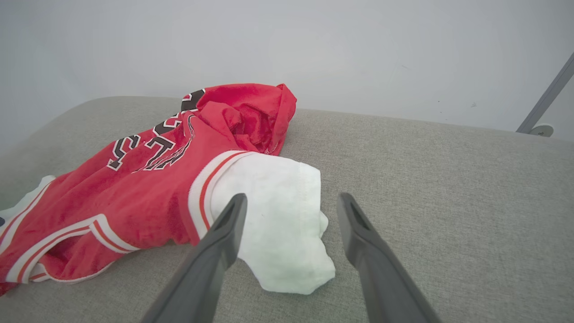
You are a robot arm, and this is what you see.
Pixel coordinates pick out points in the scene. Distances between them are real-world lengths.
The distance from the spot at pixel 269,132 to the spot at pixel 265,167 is 3.8 inches.
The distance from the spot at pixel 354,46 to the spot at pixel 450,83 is 7.8 inches.
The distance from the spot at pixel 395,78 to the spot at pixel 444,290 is 15.5 inches.
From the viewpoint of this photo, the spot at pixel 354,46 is 16.8 inches away.
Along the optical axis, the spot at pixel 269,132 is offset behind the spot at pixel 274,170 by 3.5 inches.
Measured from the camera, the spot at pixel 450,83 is 16.7 inches away.
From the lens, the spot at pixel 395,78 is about 17.6 inches away.
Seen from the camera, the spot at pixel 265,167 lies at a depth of 7.3 inches.
